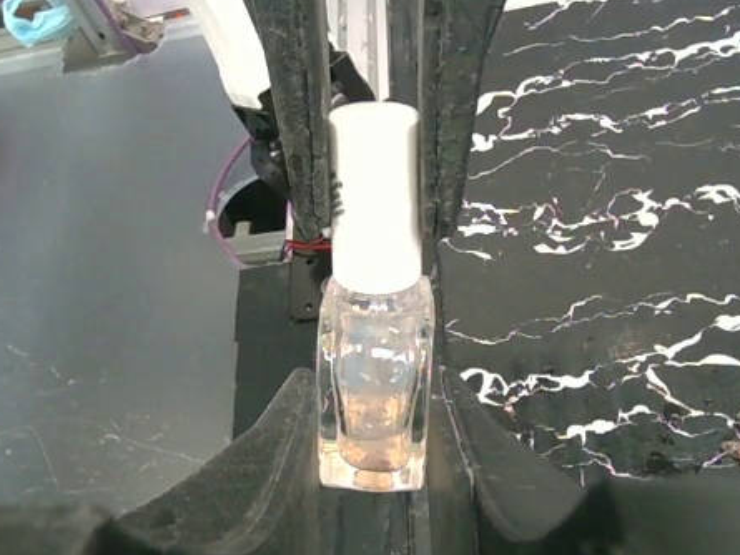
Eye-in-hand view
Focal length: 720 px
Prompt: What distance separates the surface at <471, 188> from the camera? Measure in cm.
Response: 56.5cm.

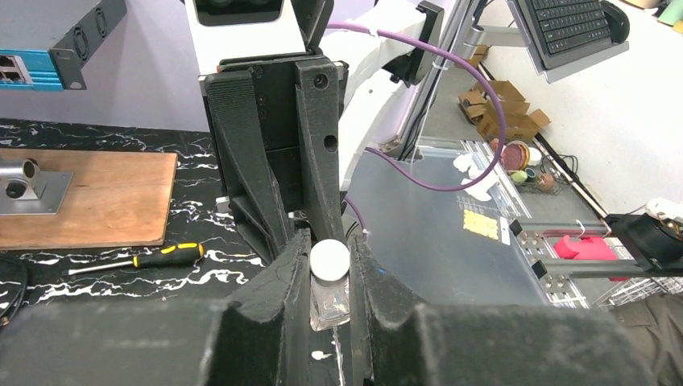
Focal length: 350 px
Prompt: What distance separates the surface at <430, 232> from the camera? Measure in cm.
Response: 74.2cm.

